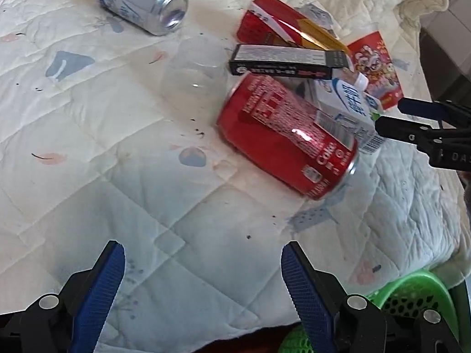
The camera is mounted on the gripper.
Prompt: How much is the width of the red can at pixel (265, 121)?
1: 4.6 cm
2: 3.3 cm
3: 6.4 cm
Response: 3

